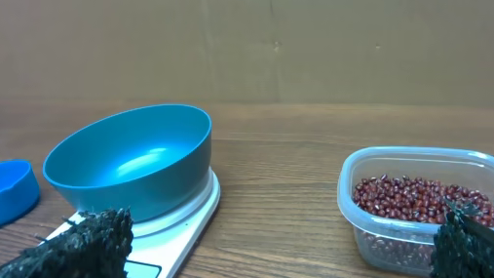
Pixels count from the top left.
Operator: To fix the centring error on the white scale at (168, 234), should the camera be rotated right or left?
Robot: Left.
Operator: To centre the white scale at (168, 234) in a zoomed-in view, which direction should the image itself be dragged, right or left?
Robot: Right.
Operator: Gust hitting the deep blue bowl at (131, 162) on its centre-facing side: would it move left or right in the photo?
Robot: Left.
